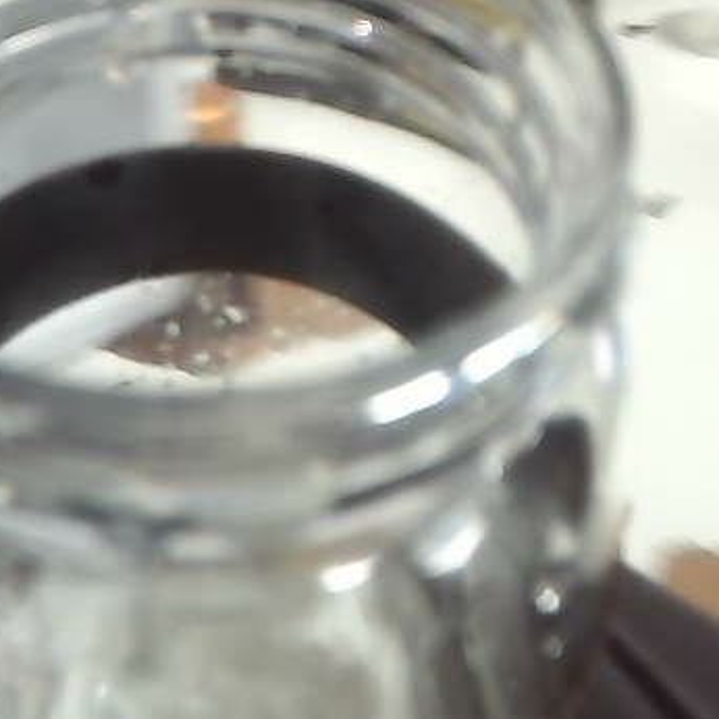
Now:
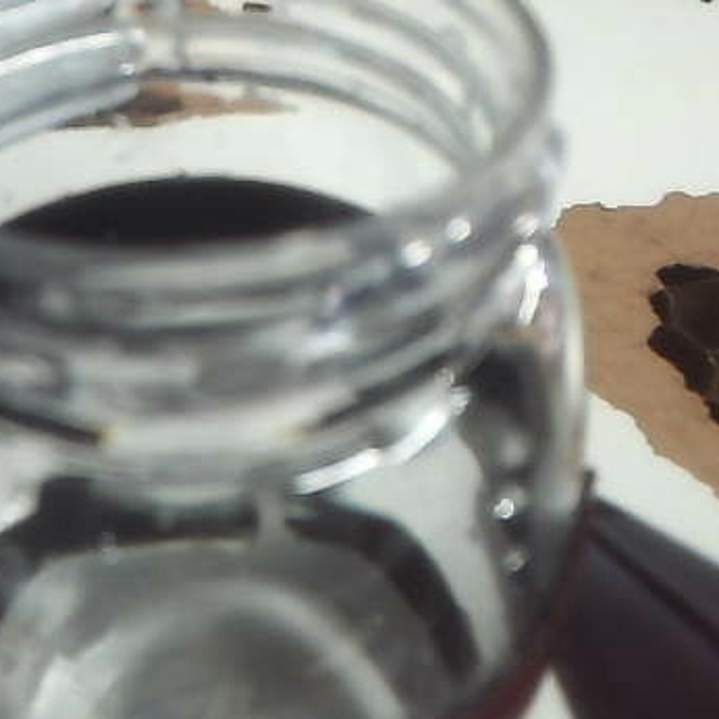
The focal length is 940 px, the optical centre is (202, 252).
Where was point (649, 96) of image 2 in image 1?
out of view
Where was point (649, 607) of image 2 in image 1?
on the gripper
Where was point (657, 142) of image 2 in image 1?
out of view
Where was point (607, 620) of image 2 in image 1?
on the gripper
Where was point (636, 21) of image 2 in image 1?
out of view
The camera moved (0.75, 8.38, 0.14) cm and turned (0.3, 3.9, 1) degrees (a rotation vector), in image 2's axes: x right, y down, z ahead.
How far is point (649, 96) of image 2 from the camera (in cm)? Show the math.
Match in image 1: out of view, so can't triangulate
Depth ≈ 29.6 cm
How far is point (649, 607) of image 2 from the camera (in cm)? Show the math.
Match in image 1: it moves with the camera, so can't triangulate
Depth ≈ 7.5 cm
